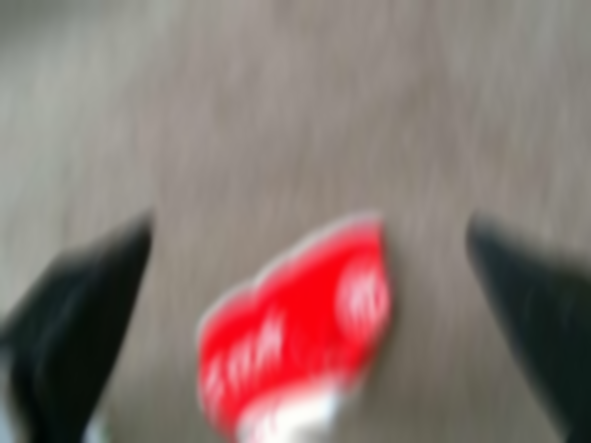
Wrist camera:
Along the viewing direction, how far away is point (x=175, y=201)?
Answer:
Approximately 0.335 meters.
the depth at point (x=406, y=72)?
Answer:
Estimated at 0.276 meters.
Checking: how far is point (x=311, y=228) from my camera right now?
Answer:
It's about 0.289 meters away.
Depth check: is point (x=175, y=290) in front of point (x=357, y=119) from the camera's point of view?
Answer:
No
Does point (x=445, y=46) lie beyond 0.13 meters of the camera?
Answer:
Yes
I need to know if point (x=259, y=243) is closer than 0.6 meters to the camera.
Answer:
Yes
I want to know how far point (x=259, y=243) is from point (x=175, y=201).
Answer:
It comes to 0.093 meters.
